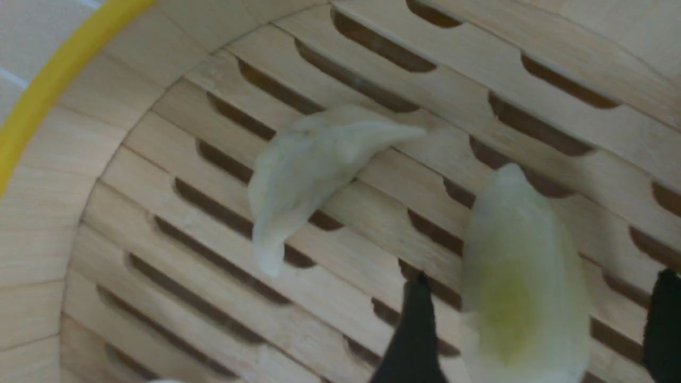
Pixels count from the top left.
Q: Find the depth of pixel (608, 196).
A. 6.5 cm B. 4.3 cm C. 14.4 cm D. 9.7 cm
A: C.
Q: Measure pixel (581, 214) to pixel (23, 45), straight line.
A. 30.5 cm B. 21.1 cm
A: B.
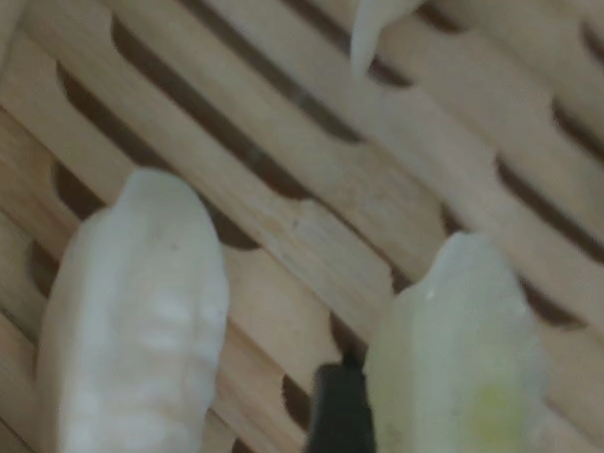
Q: Find the depth of pixel (163, 148).
A. 20.0 cm B. 41.5 cm
A: A.
Q: Measure pixel (416, 171) to pixel (266, 156), straight line.
A. 1.5 cm B. 3.2 cm
A: B.
